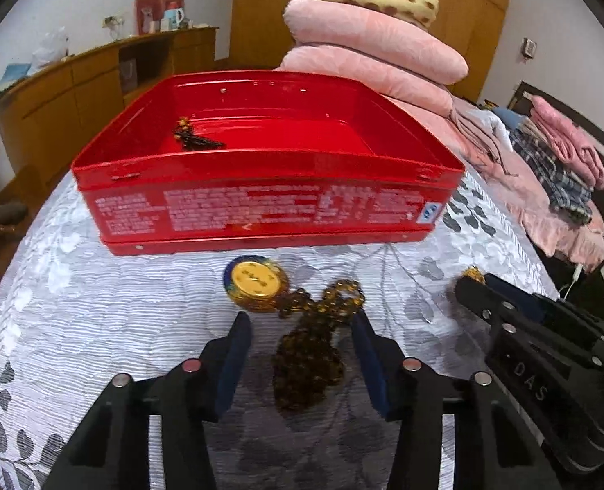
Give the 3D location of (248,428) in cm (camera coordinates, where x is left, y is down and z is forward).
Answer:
(2.4, 8.1, 8.8)

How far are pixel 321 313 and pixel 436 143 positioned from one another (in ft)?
0.511

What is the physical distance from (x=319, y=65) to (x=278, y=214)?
0.796m

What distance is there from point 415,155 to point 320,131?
0.137 metres

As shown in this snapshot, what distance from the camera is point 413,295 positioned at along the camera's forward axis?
0.490ft

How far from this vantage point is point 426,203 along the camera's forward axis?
0.497 ft

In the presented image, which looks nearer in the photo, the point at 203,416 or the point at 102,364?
the point at 203,416

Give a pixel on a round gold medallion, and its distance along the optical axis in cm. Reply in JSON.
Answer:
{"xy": [256, 281], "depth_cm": 13.3}

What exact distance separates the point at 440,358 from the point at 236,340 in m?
0.115

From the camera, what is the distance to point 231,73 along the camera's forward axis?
243 millimetres

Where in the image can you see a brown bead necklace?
[307, 363]

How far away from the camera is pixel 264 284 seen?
0.436ft

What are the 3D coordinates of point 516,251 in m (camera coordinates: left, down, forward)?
(-0.236, 0.005, 0.202)

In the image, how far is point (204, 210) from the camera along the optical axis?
124 mm

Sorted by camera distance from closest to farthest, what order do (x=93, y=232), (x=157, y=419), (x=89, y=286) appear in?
(x=157, y=419)
(x=89, y=286)
(x=93, y=232)

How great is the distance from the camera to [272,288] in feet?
0.430

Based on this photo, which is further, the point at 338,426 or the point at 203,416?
the point at 338,426

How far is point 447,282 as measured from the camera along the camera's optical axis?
0.524ft

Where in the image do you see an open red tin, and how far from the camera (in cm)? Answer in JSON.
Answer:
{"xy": [260, 211], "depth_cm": 13.3}

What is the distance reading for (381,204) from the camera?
14.5 cm

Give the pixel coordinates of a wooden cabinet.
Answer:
(76, 93)
